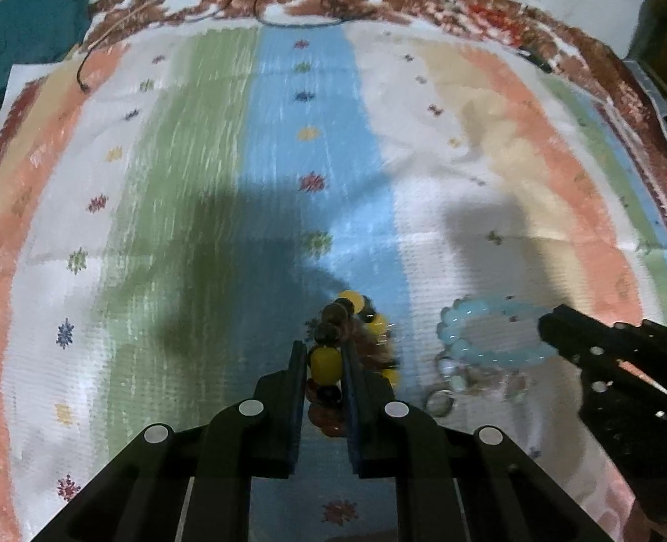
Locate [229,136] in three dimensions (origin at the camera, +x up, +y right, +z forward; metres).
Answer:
(0.120, -0.092, 0.245)

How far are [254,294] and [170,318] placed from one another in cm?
5.8

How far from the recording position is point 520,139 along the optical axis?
0.959ft

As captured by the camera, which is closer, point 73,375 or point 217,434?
point 217,434

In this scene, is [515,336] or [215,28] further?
[215,28]

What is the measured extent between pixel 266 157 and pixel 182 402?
19.5cm

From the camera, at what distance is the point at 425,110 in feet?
0.951

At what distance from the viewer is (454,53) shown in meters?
0.374

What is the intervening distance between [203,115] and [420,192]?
0.216 metres

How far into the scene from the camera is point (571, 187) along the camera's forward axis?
27.5 centimetres

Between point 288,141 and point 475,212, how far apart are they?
0.168m

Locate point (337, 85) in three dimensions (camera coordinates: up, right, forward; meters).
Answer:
(0.200, 0.005, 0.289)

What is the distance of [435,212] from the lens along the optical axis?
0.228m

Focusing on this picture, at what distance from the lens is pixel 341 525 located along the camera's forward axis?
0.459ft

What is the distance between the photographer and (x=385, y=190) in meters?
0.231

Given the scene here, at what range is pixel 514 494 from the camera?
4.3 cm

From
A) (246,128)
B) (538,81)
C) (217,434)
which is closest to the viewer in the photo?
(217,434)
